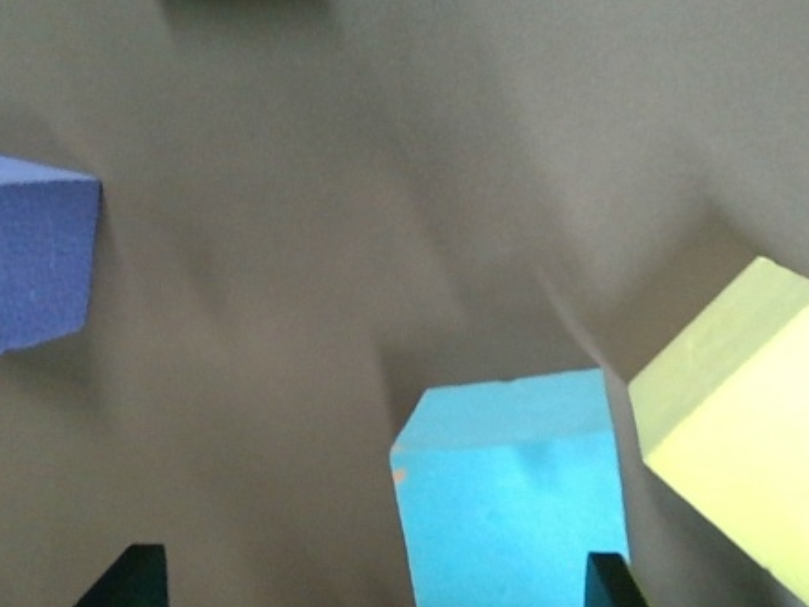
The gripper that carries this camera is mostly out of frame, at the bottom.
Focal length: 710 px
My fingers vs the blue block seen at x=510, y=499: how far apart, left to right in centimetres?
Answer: right 3.5
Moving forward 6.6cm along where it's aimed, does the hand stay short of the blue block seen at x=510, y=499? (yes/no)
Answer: no
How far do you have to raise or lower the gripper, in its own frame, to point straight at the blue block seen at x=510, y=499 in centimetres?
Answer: up 1.0
